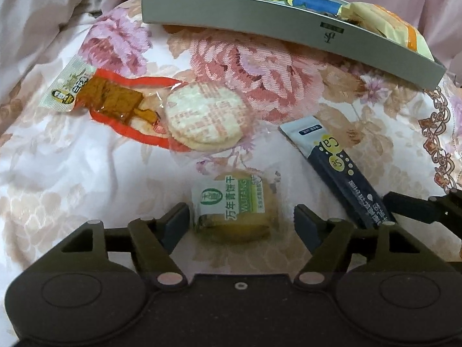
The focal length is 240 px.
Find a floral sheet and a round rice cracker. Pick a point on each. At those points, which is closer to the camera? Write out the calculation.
Floral sheet: at (53, 172), depth: about 14.8 cm
Round rice cracker: at (189, 105), depth: about 19.7 cm
Compare the depths: 14.8 < 19.7
Closer: floral sheet
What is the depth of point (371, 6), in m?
0.256
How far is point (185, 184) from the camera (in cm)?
17.4
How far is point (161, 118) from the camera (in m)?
0.212
